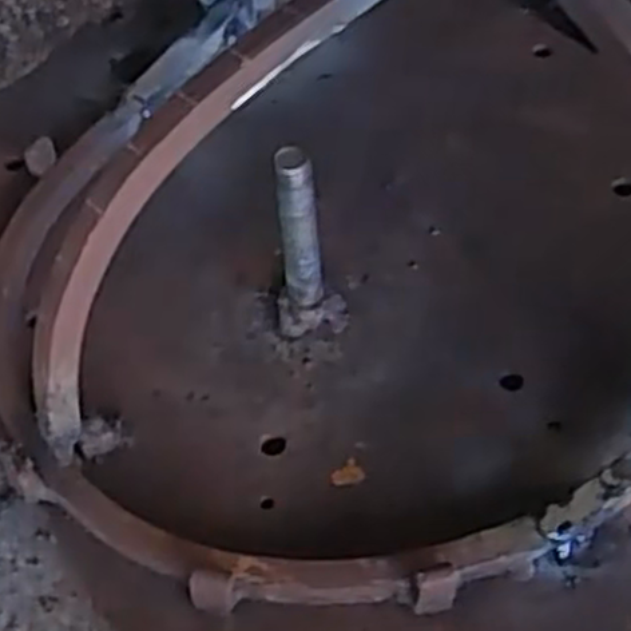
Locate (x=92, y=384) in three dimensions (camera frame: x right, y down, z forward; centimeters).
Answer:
(-7.3, 2.3, 33.7)

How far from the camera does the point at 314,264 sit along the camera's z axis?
1.092 feet

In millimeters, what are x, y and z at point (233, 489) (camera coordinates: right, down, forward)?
(-25, 54, 314)

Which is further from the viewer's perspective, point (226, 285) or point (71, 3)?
point (71, 3)

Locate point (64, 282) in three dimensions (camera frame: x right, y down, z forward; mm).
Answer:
(-67, -9, 275)

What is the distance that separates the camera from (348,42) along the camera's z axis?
1.442 ft

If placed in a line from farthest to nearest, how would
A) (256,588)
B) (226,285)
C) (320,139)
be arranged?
1. (320,139)
2. (226,285)
3. (256,588)

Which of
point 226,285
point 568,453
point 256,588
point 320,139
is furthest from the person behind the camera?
point 320,139

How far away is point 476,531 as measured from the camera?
0.291 meters

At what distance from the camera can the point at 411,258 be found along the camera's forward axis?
0.368 meters

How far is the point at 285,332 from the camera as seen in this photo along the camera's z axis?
1.143 ft

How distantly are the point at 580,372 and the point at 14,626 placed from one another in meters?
0.197

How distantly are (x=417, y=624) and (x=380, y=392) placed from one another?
0.079 meters

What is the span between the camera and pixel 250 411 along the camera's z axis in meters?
0.332

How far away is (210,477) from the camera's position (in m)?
0.318

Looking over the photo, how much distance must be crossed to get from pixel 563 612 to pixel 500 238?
0.143 meters

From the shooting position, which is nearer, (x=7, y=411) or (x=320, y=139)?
(x=7, y=411)

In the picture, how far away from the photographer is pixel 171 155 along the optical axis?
267 mm

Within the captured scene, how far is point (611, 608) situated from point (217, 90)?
0.587 ft

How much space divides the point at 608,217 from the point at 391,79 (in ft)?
0.364

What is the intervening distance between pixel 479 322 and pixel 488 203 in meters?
0.055

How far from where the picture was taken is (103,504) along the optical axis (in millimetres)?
301
